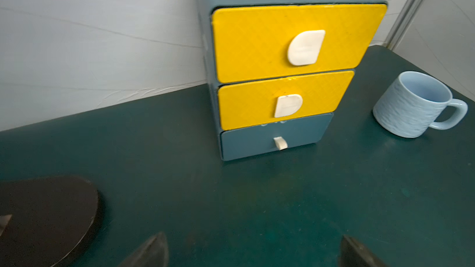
If I poke the pale blue ribbed mug on its right side, will it slide toward the centre of the photo?
Answer: Yes
Stitching this image onto the left end of a panorama, would the pale blue ribbed mug sit nearer the stitch line than the far edge?
Answer: Yes
